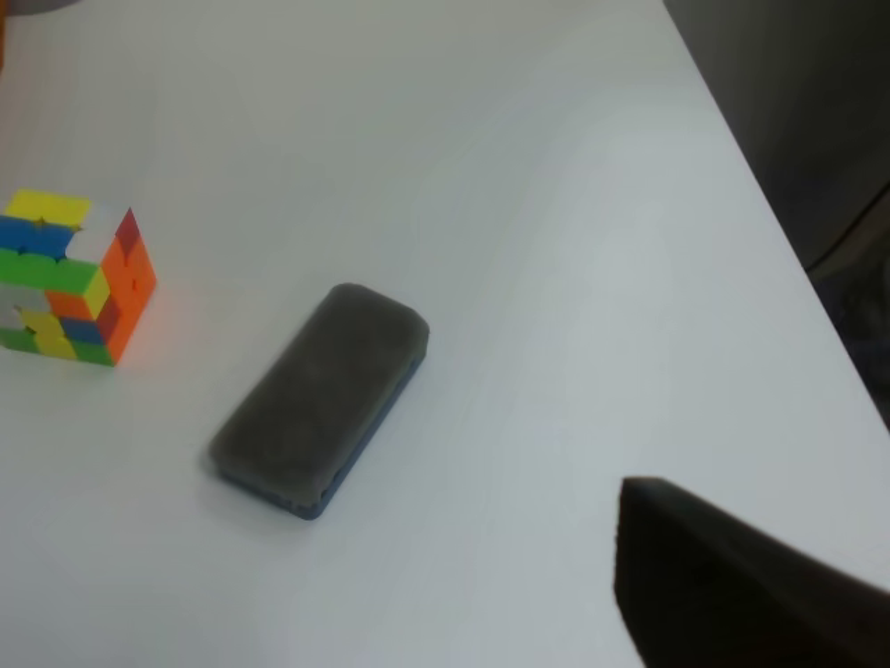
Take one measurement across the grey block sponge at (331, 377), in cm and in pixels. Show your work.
True size ≈ 10.6 cm
Opposite edges: (254, 494), (386, 296)
Size in the image = √((386 − 254)² + (494 − 296)²) = 238 px
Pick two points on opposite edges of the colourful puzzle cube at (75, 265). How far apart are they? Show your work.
True size ≈ 6.8 cm
Opposite edges: (59, 356), (87, 199)
Size in the image = √((87 − 59)² + (356 − 199)²) = 159 px
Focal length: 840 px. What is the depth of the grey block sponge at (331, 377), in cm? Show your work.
Depth = focal length × true size ÷ size in the image = 840 × 10.6 ÷ 238 = 37.4 cm
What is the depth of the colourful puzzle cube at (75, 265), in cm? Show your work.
Depth = focal length × true size ÷ size in the image = 840 × 6.8 ÷ 159 = 35.9 cm
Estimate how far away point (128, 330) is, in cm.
37.5
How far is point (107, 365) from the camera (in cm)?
36.8
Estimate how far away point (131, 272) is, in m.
0.370
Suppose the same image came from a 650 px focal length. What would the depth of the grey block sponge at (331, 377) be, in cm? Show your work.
Depth = focal length × true size ÷ size in the image = 650 × 10.6 ÷ 238 = 28.9 cm
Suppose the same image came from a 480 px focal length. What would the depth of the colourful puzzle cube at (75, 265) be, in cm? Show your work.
Depth = focal length × true size ÷ size in the image = 480 × 6.8 ÷ 159 = 20.5 cm
